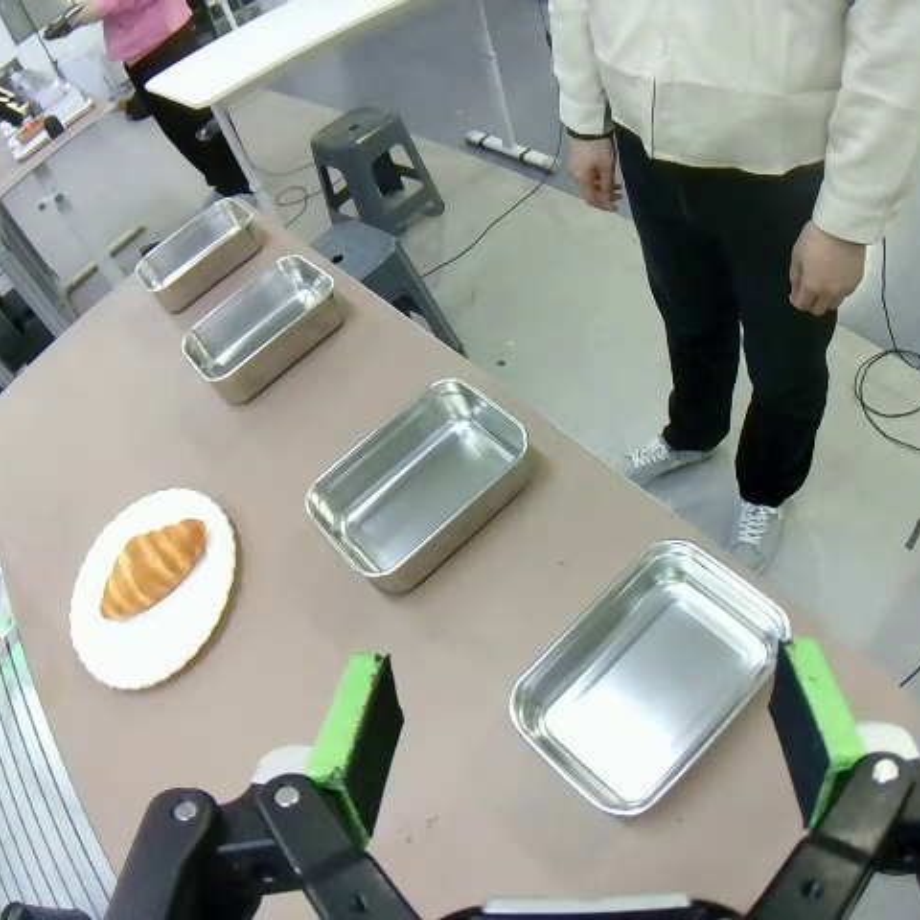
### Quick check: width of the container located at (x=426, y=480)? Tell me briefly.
Just about 189 mm.

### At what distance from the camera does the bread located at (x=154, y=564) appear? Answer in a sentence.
It's about 593 mm away.

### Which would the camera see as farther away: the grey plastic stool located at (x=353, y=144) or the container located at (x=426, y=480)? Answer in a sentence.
The grey plastic stool is further away.

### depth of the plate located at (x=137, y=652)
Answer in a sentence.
Its depth is about 576 mm.

